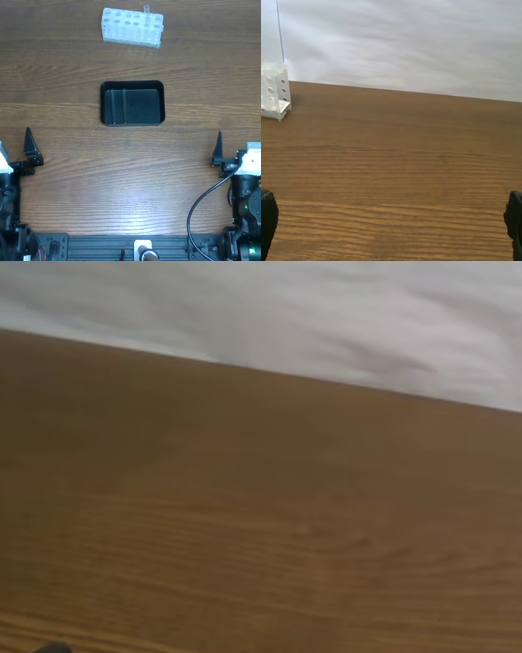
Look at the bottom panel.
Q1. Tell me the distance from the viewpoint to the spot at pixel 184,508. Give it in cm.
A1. About 43.3 centimeters.

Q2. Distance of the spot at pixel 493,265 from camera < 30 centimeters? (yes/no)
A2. No.

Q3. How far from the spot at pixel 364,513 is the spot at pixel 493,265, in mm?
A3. About 285 millimeters.

